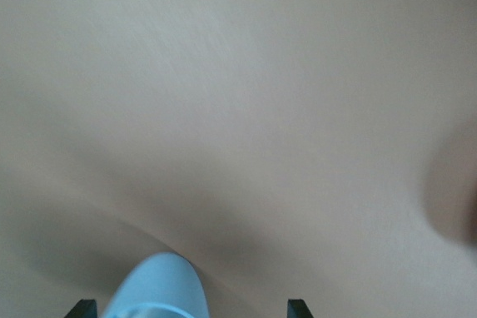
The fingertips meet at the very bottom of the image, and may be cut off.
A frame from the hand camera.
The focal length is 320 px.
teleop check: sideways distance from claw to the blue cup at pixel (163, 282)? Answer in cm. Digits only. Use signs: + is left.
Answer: 2.5
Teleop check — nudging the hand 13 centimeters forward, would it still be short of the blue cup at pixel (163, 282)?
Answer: No.
